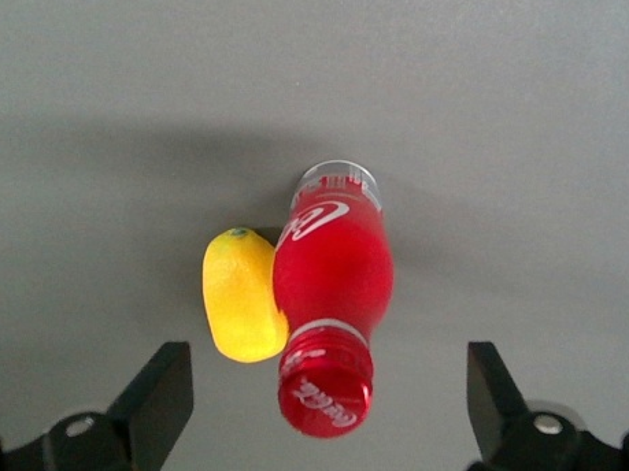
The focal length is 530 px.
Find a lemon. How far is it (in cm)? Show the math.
Position in the image: (247, 322)
Opposite edges: (231, 230), (254, 362)
Size in the image = sqrt((254 - 231)^2 + (362 - 230)^2) = 134 px
Physical size ≈ 7.7 cm
Depth = focal length * physical size / size in the image = 530 * 7.7 / 134 = 30.5 cm
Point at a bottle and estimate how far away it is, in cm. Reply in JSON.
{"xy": [332, 264], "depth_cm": 18.7}
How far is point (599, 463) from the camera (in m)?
0.09
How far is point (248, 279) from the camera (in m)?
0.28
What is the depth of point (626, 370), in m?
0.35
